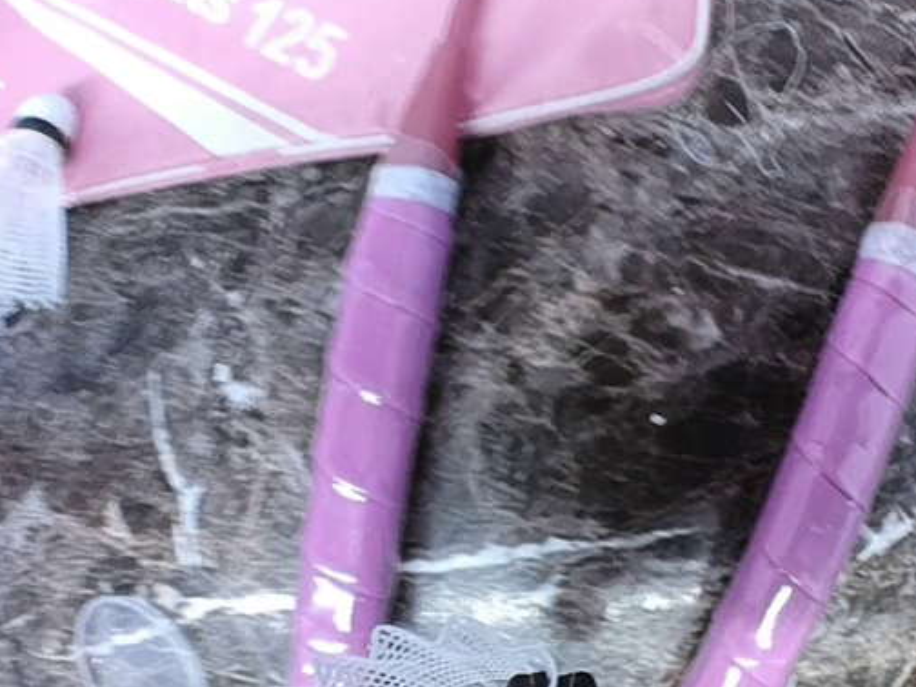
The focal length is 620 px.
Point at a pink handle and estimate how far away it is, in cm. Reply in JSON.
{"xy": [397, 264], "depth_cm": 15.1}
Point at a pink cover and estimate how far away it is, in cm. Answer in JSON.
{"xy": [208, 62], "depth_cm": 17.4}
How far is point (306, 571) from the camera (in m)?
0.156
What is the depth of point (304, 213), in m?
0.179
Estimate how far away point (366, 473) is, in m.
0.154
